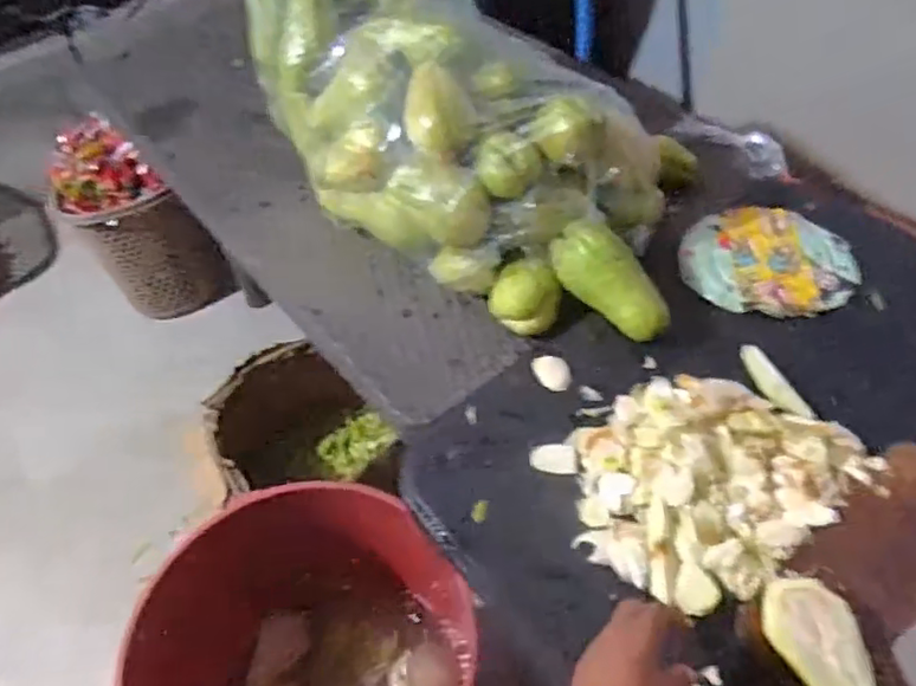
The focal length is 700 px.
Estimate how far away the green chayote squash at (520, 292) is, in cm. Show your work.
Edges: (524, 257), (524, 336)
Physical span ≈ 9.9 cm
Span in pixels = 336 - 257 = 79 px
Distance = focal length * physical span / span in pixels = 700 * 9.9 / 79 = 87.7 cm
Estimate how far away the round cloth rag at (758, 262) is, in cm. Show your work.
Edges: (678, 254), (861, 270)
Physical span ≈ 24.4 cm
Span in pixels = sqrt((861 - 678)^2 + (270 - 254)^2) = 184 px
Distance = focal length * physical span / span in pixels = 700 * 24.4 / 184 = 92.8 cm
